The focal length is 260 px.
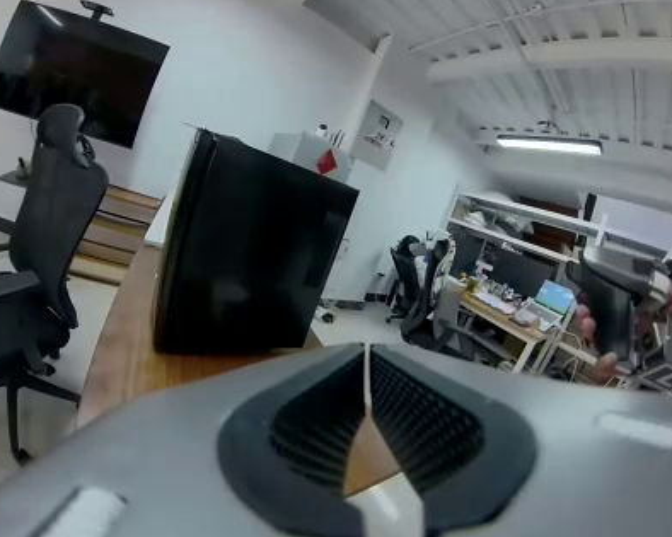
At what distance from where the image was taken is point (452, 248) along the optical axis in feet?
5.528

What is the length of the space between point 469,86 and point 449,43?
0.713 m

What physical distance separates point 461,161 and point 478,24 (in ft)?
6.652

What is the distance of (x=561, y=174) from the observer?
2634 millimetres

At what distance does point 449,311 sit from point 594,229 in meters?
1.973

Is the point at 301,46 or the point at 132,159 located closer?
the point at 132,159

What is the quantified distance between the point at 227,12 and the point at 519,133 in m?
3.771

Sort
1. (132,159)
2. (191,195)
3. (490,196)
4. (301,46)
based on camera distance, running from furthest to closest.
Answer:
(490,196) > (301,46) > (132,159) > (191,195)

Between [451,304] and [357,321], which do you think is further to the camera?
[357,321]

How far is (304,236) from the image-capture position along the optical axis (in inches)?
22.76

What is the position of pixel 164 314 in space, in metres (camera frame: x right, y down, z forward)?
(-0.354, 0.104, 0.497)

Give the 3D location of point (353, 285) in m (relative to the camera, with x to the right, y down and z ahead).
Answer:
(0.194, 0.190, 2.844)

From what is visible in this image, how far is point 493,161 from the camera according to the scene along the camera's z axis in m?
3.530

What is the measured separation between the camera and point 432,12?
1.388 meters

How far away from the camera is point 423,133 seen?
2499mm

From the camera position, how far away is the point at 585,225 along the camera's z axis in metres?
1.927

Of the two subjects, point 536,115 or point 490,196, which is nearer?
point 536,115

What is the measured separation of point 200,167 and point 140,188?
1830mm

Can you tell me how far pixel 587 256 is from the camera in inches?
7.33

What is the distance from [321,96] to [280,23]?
29.70 inches

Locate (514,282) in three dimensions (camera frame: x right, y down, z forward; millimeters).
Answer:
(1821, 197, 2327)

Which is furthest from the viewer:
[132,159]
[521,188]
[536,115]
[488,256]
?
[521,188]

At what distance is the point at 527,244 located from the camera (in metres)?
2.552
